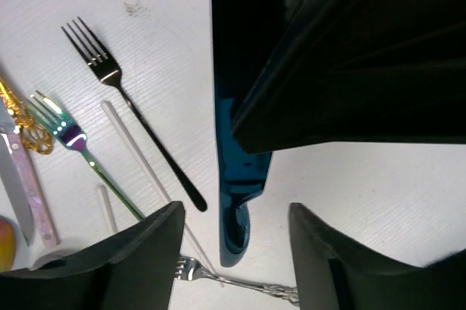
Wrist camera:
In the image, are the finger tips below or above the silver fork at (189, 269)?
above
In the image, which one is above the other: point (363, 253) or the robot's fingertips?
the robot's fingertips
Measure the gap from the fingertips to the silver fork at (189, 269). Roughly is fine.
21 cm
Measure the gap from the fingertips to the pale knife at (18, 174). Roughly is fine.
26 cm
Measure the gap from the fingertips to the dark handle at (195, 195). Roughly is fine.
18 cm
